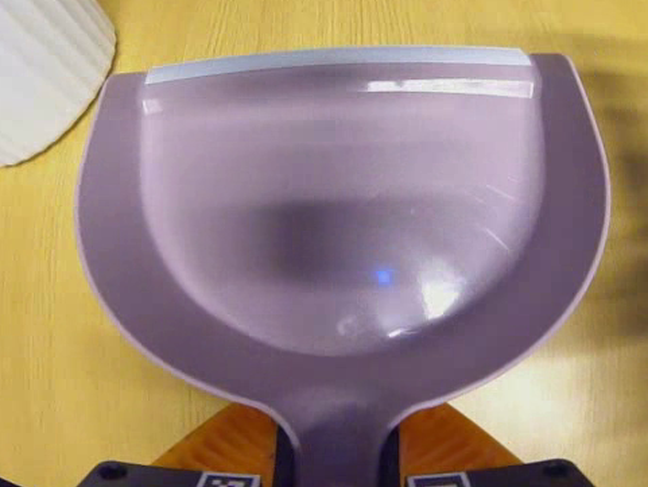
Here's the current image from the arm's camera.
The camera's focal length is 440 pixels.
The dustpan at column 342, row 203 sits 152 mm from the camera.
Seen from the camera, the point at column 241, row 11 lies at a depth of 221 mm.
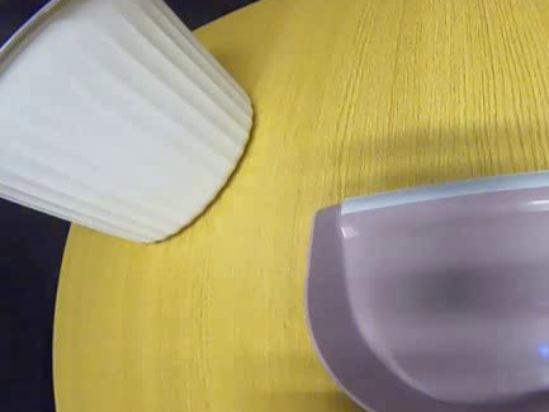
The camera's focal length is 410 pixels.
The lilac dustpan at column 490, row 288 sits 143 mm from the camera.
Seen from the camera, the point at column 479, row 282 lies at a depth of 147 mm.
